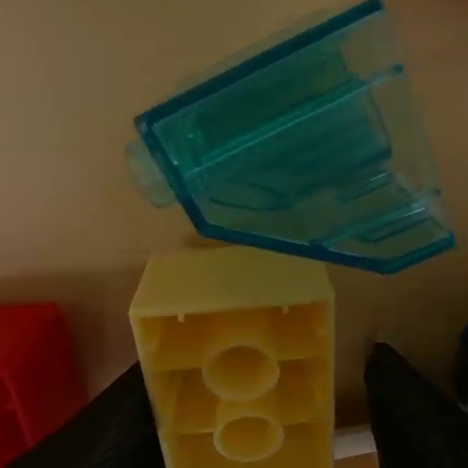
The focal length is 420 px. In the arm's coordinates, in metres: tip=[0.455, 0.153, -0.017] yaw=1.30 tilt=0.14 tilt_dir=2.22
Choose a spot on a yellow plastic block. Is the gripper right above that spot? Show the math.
Yellow plastic block: at (240, 356)
Spot straight below the gripper: (270, 367)
Gap right in the image ≈ -0.007 m
Gap up in the image ≈ 0.017 m
Image right, in the arm's axes = (cos(yaw), sin(yaw)) = (cos(1.30), sin(1.30)) = (0.267, 0.964)
Image up, in the arm's axes = (-sin(yaw), cos(yaw)) = (-0.964, 0.267)
Move = gap right × image right + gap up × image up = -0.007 × (0.267, 0.964) + 0.017 × (-0.964, 0.267) = (-0.018, -0.002) m
Target = tip + move = (0.455, 0.153) + (-0.018, -0.002) = (0.437, 0.151) m
Length of the move = √((-0.018)² + (-0.002)²) = 0.018 m
Lined up (within 0.02 m)? 0.018 < 0.02, so yes
